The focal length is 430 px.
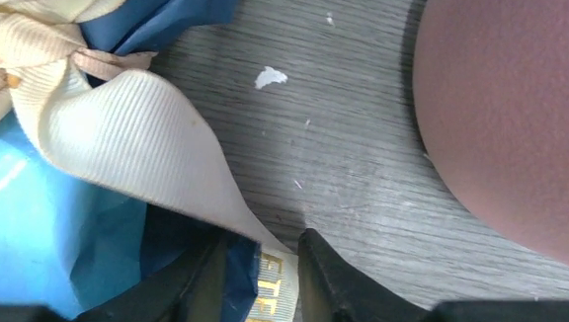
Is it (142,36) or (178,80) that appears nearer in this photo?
(142,36)

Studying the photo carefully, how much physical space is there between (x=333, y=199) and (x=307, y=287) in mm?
59

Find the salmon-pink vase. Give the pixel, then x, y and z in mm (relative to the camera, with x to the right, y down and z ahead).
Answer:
[565,113], at (53, -9, 82)

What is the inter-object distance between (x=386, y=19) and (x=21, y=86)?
110 mm

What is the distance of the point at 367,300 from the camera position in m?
0.08

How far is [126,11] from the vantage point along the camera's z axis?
0.11 meters

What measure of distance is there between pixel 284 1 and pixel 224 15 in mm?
21

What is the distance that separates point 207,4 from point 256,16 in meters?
0.02

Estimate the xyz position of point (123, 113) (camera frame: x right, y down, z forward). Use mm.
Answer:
(-36, -11, 96)

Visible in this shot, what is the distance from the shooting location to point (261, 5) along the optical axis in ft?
0.46

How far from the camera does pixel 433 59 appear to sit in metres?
0.12

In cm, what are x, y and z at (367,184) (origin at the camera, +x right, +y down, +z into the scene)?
(2.9, 0.8, 15.2)

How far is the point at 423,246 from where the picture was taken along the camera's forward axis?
0.16 m

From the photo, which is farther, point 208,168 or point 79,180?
point 208,168

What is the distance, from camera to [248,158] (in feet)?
0.48

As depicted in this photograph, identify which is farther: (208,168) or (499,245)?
(499,245)

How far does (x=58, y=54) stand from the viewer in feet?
0.33

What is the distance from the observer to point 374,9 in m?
0.14

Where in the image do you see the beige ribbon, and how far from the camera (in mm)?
(121, 131), 96 mm
